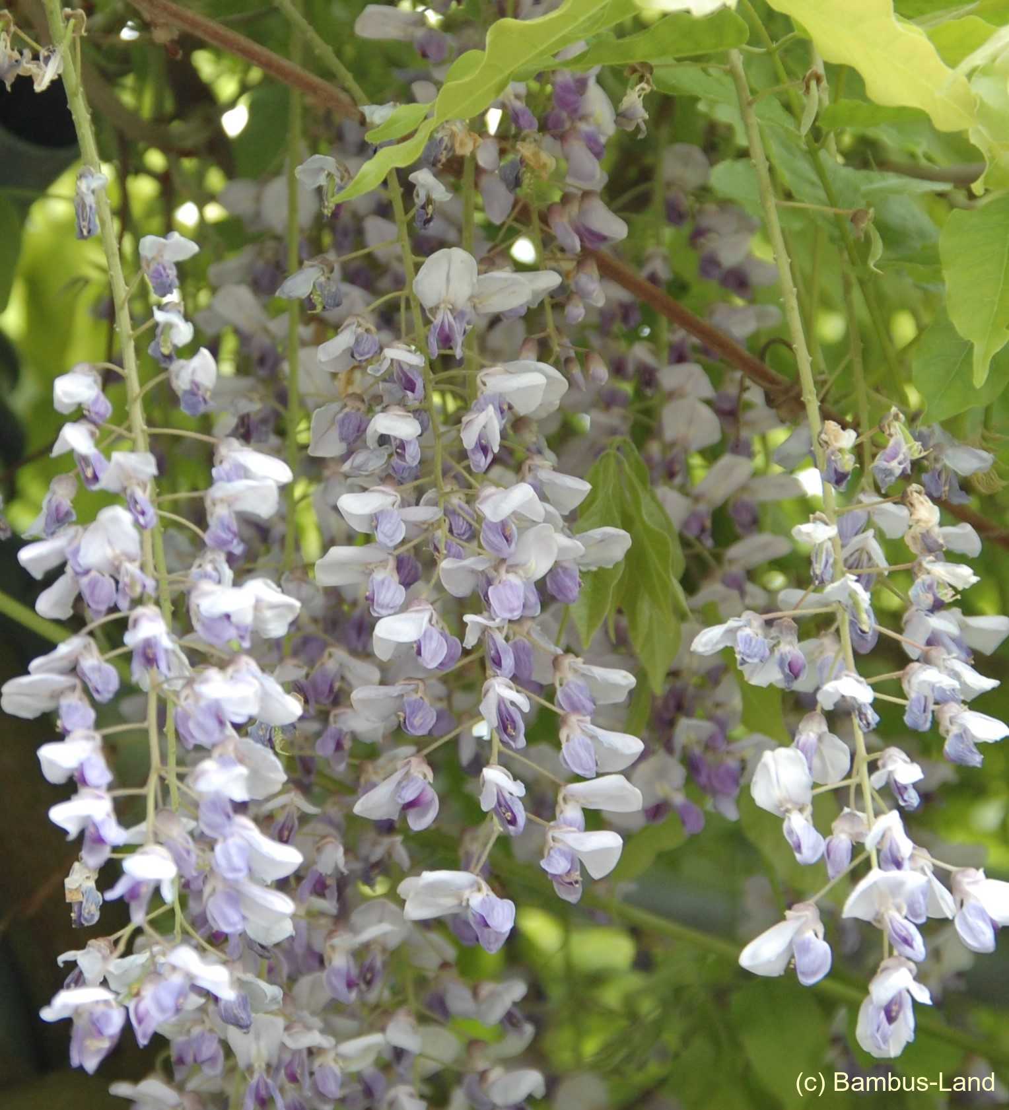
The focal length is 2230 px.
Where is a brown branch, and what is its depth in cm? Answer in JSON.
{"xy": [706, 334], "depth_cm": 60.6}
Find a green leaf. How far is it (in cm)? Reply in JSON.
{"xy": [599, 518], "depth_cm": 55.7}
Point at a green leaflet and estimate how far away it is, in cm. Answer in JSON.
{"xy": [638, 565], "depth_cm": 56.5}
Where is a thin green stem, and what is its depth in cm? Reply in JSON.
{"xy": [807, 389], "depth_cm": 47.0}
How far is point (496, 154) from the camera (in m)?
0.551
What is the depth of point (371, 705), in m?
0.527
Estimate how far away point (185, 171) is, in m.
0.735
